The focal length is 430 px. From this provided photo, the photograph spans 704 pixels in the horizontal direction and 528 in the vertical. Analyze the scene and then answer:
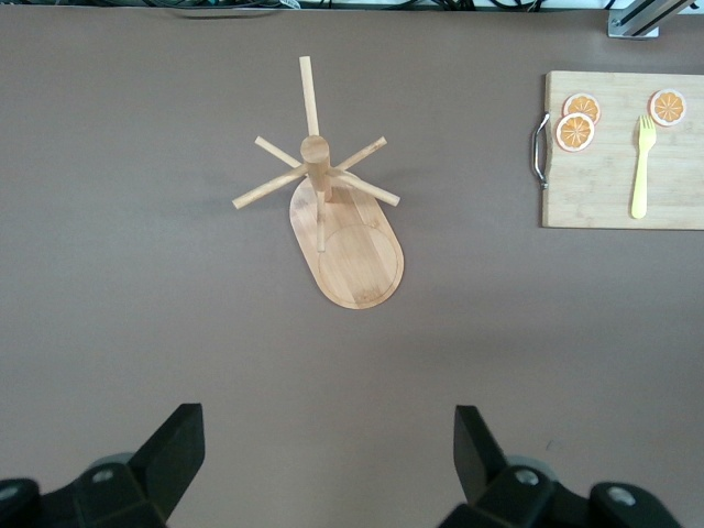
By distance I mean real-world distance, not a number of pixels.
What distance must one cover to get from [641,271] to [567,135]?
25.2 cm

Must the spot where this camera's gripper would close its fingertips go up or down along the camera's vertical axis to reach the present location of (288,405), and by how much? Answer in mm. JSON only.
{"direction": "down", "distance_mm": 149}

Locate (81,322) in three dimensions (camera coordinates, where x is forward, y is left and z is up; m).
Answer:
(0.636, 0.411, -0.081)

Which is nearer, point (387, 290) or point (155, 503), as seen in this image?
point (155, 503)

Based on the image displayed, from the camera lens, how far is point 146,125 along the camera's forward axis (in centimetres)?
63.1

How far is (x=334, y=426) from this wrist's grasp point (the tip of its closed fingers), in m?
0.533

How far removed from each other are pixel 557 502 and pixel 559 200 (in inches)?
24.95

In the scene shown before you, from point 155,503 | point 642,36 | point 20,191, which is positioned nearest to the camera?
point 155,503

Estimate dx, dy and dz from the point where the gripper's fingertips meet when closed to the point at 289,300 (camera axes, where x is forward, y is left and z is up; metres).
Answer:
(0.488, 0.090, 0.013)

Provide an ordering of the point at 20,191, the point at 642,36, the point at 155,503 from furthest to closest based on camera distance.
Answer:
1. the point at 642,36
2. the point at 20,191
3. the point at 155,503

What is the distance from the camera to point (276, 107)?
2.102 feet

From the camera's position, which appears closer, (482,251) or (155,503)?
(155,503)

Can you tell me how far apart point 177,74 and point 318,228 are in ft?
1.022

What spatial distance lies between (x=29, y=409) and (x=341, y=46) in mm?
723

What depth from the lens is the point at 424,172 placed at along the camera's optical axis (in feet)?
2.154

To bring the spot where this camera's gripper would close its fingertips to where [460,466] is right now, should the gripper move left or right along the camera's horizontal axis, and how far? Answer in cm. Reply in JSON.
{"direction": "right", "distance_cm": 4.5}

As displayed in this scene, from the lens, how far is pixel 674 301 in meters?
0.687

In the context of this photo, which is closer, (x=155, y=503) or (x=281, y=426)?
(x=155, y=503)

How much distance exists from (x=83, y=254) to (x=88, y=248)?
0.013m

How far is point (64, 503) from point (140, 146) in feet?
2.075

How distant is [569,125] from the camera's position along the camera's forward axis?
2.113 ft

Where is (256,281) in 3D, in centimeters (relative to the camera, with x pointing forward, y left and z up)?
(64.9, 15.0, -1.9)

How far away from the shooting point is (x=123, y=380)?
64.3 cm

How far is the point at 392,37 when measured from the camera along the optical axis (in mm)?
646

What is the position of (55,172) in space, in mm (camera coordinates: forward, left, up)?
(626, 444, 143)

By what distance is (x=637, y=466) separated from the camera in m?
0.693

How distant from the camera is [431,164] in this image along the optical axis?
0.657 meters
